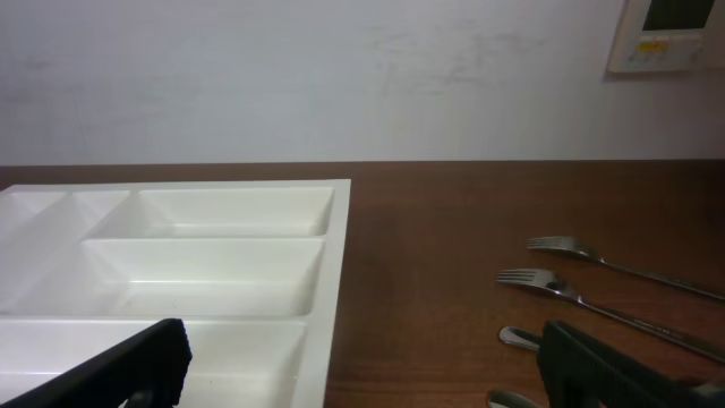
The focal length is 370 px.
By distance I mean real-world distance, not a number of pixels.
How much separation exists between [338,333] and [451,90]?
0.427 metres

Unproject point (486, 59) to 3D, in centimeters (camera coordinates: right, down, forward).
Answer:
(19.4, -21.8, 55.6)

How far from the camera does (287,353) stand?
0.267 m

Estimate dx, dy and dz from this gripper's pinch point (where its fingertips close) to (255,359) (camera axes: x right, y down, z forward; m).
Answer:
(-0.077, 0.082, 0.176)

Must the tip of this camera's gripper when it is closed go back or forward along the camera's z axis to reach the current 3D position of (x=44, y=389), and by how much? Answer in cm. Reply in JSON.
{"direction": "back", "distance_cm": 3.5}

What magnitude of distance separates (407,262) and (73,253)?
329 millimetres

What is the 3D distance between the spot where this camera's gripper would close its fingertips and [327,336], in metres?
0.165

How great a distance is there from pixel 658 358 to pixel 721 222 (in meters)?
0.277

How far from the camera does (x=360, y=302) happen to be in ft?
1.115

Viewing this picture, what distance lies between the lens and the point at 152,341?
3.15 inches

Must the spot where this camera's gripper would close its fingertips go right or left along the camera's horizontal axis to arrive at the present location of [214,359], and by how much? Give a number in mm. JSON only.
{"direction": "left", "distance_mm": 107}

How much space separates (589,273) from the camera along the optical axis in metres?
0.364

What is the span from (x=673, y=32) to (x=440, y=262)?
501 mm

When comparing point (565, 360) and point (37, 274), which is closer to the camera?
point (565, 360)

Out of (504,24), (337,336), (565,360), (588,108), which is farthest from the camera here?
(588,108)

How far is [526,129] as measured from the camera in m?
0.607

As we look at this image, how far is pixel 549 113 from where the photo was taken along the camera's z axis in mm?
594

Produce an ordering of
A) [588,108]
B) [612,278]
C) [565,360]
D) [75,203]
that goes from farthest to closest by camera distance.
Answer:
[588,108] > [75,203] > [612,278] > [565,360]

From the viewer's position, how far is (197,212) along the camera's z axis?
1.482 ft

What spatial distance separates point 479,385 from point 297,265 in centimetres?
18.9

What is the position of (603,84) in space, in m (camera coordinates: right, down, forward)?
(0.383, -0.186, 0.572)

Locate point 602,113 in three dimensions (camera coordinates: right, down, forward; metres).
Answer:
(0.395, -0.144, 0.593)

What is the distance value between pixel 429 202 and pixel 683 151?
1.571 ft

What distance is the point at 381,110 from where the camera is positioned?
595 mm

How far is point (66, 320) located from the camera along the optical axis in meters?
0.265

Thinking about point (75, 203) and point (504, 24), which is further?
point (504, 24)

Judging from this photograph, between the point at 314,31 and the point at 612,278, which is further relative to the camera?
the point at 314,31
